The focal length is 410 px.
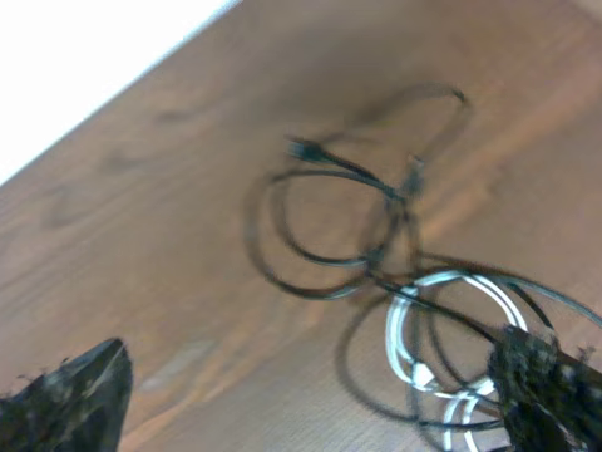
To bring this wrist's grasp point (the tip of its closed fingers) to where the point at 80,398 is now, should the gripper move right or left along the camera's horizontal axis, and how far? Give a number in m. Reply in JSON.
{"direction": "left", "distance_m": 0.041}

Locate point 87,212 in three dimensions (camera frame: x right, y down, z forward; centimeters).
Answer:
(-23.7, -1.5, 44.8)

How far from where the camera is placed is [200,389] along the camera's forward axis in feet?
1.247

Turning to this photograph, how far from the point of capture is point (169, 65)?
465mm

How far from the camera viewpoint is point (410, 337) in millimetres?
349

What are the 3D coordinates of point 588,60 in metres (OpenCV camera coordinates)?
(0.260, -0.149, 0.365)

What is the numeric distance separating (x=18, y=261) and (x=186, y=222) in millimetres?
208

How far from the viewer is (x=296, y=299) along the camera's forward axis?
0.378 meters

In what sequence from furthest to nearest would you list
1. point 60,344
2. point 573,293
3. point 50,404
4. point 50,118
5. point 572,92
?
point 50,118 → point 60,344 → point 572,92 → point 573,293 → point 50,404

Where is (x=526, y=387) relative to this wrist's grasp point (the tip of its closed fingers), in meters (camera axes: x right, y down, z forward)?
(0.045, -0.002, -0.014)

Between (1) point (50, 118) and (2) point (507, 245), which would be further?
(1) point (50, 118)

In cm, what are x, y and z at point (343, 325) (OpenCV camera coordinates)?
(3.7, 8.9, 36.4)

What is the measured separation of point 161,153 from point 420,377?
0.342 m

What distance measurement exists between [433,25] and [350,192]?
190 mm

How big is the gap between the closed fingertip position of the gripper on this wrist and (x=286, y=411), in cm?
29.5

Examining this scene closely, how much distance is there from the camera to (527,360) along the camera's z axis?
0.263 ft

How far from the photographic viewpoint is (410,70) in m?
0.400

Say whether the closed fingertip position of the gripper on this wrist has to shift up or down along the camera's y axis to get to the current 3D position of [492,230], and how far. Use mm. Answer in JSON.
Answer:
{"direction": "up", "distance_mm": 31}

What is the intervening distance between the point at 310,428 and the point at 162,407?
0.143 meters

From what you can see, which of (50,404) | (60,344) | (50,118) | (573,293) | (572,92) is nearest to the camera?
(50,404)

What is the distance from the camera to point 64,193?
18.09 inches

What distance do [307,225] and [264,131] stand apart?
11.2cm

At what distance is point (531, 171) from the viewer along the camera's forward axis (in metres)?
0.356

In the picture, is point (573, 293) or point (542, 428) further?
point (573, 293)

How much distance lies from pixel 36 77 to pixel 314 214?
1.026ft

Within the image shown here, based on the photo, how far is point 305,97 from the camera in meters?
0.420

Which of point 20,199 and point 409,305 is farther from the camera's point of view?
point 20,199
